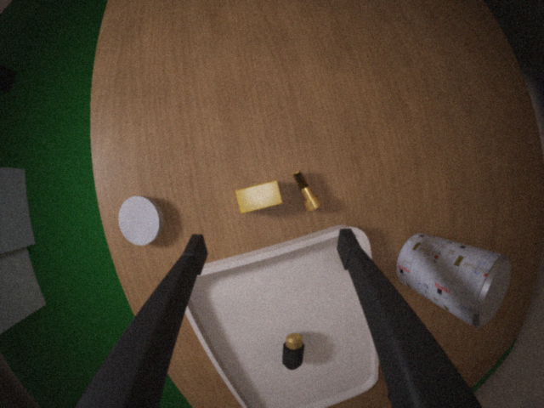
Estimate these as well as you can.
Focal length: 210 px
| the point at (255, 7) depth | 177 mm |
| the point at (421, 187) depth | 211 mm |
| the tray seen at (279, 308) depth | 197 mm |
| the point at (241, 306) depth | 193 mm |
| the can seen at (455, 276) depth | 125 mm |
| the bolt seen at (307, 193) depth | 183 mm |
